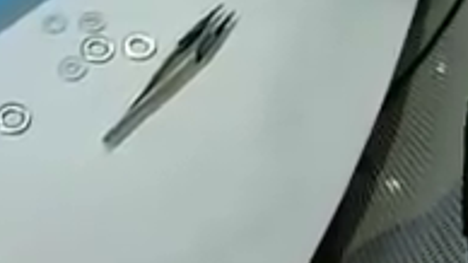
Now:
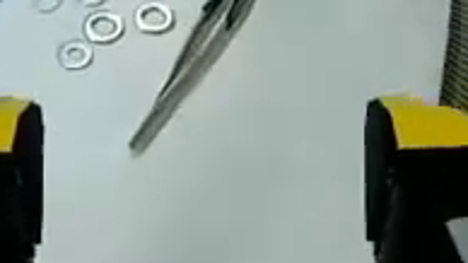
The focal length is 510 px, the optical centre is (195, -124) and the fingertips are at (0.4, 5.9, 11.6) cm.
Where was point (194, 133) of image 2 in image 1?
[161, 143]
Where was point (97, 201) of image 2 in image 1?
[71, 187]
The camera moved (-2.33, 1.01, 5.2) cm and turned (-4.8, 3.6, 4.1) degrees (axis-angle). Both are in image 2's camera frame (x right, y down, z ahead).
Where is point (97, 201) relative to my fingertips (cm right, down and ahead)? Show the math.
Same point in image 1: (71, 187)
Lens distortion: too large to triangulate
Depth ≈ 15.7 cm
Right of the camera ≈ -3.6 cm
Down from the camera ≈ 11.9 cm
Offset = (right, down, depth) − fingertips = (-3.6, 11.9, 15.7) − (0.4, 5.9, 11.6) = (-4.0, 6.0, 4.1) cm
Would the fingertips close on that exact spot? no
